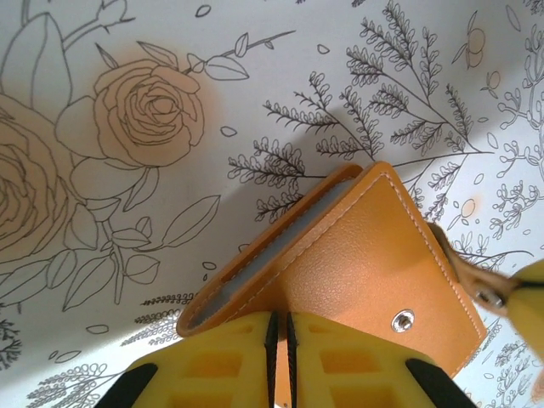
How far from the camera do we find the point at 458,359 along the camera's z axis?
13.0cm

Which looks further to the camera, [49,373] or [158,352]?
[49,373]

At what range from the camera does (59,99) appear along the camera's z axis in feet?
0.240

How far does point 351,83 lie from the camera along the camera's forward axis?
0.345ft

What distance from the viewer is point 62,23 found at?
0.070 meters

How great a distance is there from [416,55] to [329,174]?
0.051m

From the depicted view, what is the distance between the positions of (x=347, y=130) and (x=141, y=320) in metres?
0.087

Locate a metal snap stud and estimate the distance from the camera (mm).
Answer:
[402,321], 111 mm

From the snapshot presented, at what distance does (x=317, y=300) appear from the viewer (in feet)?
0.312

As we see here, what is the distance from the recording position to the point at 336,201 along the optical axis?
0.302 ft

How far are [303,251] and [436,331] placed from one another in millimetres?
68

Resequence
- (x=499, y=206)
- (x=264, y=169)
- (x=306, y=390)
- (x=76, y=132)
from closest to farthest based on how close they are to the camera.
(x=306, y=390), (x=76, y=132), (x=264, y=169), (x=499, y=206)

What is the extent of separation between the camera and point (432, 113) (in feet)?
0.407

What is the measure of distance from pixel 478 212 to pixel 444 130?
0.050m

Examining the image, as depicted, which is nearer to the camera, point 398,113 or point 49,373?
point 49,373

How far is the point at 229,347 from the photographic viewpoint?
0.069m

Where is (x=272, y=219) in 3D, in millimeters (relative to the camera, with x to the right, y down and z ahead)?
(-1, 5, 106)

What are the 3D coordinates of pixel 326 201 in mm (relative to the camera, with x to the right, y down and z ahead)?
(16, -1, 103)
